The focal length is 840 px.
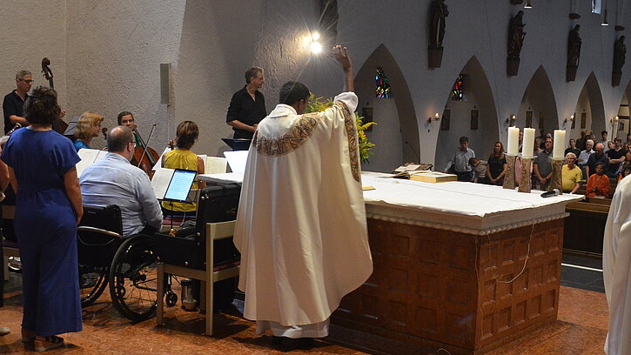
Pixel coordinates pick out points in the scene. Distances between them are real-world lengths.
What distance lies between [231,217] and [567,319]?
8.39 ft

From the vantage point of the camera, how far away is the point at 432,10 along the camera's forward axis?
49.1ft

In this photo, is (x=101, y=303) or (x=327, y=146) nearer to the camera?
(x=327, y=146)

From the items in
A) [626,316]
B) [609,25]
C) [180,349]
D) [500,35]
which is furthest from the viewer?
[609,25]

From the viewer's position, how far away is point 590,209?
9.25 meters

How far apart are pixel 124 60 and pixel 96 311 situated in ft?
15.6

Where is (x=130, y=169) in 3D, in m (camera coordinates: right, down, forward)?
(-1.29, -0.05, 6.02)

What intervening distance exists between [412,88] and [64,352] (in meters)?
10.7

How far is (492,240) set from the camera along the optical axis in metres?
4.98

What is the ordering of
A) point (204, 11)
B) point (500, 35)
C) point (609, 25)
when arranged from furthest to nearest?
point (609, 25), point (500, 35), point (204, 11)

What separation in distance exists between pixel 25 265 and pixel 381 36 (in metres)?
9.78

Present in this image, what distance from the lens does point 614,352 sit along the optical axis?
3102mm

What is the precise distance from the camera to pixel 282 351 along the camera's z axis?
16.9 feet

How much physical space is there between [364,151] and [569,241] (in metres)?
3.74

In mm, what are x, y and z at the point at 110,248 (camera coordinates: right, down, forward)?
(-1381, 485, 5824)

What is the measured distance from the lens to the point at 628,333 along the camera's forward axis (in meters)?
3.04

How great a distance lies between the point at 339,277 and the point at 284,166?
2.57 feet

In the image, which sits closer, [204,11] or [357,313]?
[357,313]

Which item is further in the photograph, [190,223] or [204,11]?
[204,11]

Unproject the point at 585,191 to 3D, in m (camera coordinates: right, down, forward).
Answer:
(3.66, 0.19, 11.12)

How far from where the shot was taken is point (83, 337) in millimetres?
5369

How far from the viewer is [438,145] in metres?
17.4

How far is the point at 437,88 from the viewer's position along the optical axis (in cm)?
1558
